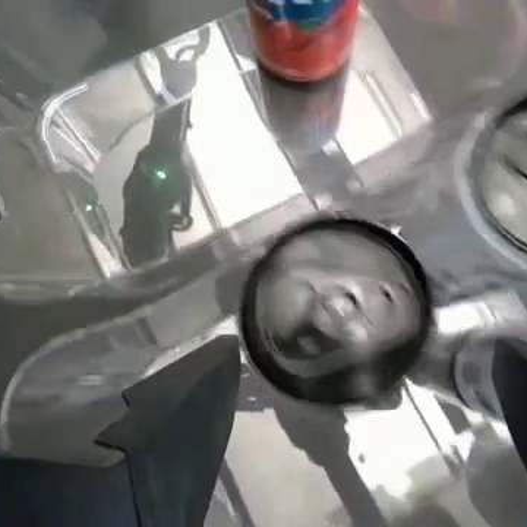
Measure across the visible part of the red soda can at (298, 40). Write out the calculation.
Real span ≈ 6.0 cm
Endpoints: (253, 40), (352, 40)
Span in the image = 352 − 253 = 99 px
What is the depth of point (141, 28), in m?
0.319
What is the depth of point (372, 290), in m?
0.131
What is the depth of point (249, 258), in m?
0.295
